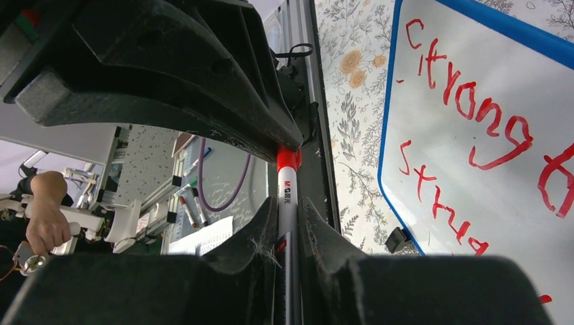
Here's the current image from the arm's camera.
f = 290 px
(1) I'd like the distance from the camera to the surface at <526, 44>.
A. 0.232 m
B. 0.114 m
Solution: B
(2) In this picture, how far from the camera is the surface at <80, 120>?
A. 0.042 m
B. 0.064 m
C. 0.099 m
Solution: C
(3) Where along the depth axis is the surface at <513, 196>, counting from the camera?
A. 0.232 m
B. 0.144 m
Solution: B
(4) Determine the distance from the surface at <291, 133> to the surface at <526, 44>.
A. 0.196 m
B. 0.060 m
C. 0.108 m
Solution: C
